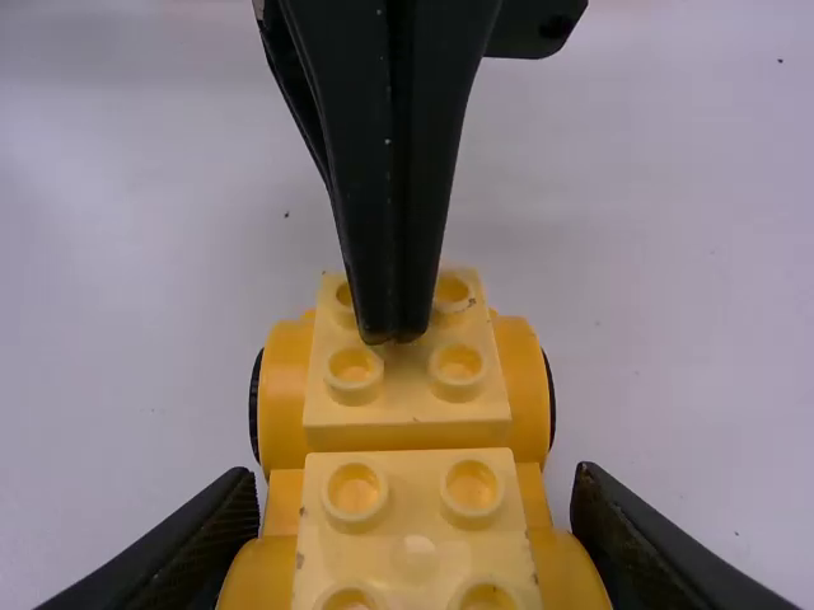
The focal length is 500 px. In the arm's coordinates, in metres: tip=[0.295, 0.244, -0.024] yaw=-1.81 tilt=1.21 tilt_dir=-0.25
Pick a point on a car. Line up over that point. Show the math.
Car: pixel (410, 395)
Spot straight below the gripper: (412, 493)
Gap right in the image: about -0.001 m
Gap up in the image: about 0.006 m
Image right, in the arm's axes = (cos(yaw), sin(yaw)) = (cos(-1.81), sin(-1.81)) = (-0.237, -0.972)
Image up, in the arm's axes = (-sin(yaw), cos(yaw)) = (0.972, -0.237)
Move = gap right * image right + gap up * image up = -0.001 * (-0.237, -0.972) + 0.006 * (0.972, -0.237) = (0.006, 0.000) m
Goal = tip + move = (0.295, 0.244) + (0.006, 0.000) = (0.301, 0.244) m
Distance to move = sqrt(0.006^2 + 0.000^2) = 0.006 m
Lined up already (within 0.02 m)? 0.006 < 0.02, so yes
